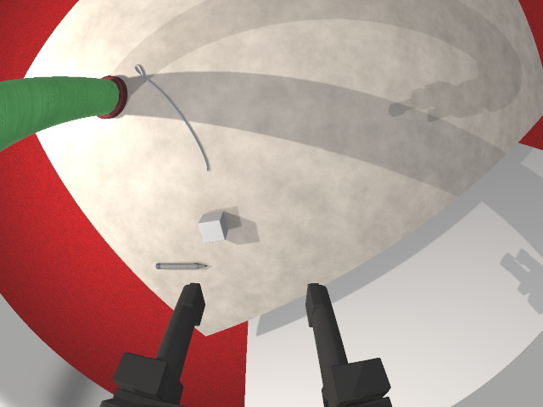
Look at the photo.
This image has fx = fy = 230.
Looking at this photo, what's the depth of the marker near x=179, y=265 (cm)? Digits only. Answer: 49.8
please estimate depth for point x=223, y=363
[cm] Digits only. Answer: 180.6
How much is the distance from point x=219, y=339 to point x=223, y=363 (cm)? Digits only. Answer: 42.6
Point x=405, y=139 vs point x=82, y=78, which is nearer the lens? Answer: point x=82, y=78
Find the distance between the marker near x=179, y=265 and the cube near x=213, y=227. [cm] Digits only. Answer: 16.0
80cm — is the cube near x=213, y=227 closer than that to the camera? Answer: yes
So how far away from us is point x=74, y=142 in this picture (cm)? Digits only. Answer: 38.9
